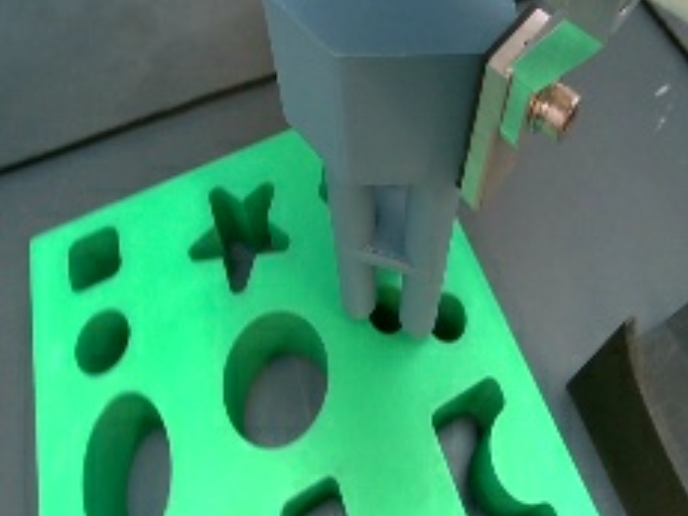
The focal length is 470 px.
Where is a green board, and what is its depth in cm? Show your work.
Pixel: (141, 326)
Opposite edges: (37, 351), (516, 351)
Size in pixels = 516 - 37 = 479 px
Real size: about 25.1 cm
Distance from the camera = focal length * real size / size in pixels = 470 * 25.1 / 479 = 24.6 cm
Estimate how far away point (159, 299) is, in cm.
25.4
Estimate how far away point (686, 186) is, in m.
0.363
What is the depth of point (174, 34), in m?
0.358
